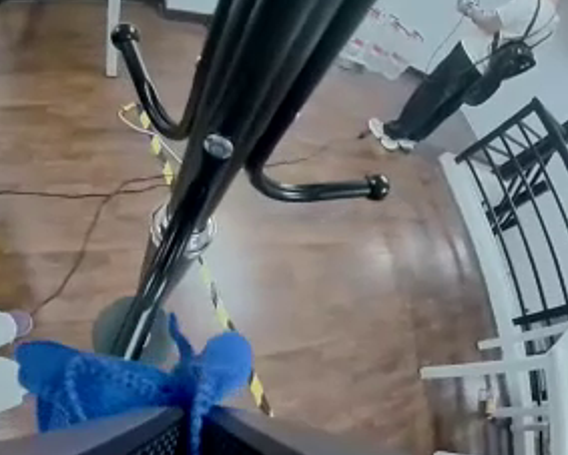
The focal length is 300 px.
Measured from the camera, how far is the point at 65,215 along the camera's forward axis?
1.04 metres

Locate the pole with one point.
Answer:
(251, 75)

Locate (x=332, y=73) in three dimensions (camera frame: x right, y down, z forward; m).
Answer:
(0.450, -1.308, 2.543)

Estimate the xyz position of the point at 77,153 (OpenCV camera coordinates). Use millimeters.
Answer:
(-934, -374, 1174)

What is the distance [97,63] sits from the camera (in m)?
1.45

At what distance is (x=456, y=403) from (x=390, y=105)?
244.1 cm

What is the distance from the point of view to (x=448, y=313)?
199.9 centimetres

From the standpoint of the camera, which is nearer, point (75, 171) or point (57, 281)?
point (57, 281)

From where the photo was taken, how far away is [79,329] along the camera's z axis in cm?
89.8

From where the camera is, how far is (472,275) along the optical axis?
2335 mm

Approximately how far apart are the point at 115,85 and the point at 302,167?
1172 millimetres

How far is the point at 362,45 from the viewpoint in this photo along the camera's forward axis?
2.66 meters

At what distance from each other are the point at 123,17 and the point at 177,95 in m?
0.89

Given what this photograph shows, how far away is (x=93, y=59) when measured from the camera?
145.0 cm

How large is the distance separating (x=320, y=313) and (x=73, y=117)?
1583mm

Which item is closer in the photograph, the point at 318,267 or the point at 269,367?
the point at 269,367

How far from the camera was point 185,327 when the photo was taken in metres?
1.12

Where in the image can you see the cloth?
(113, 383)

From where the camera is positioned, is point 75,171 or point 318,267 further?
point 318,267
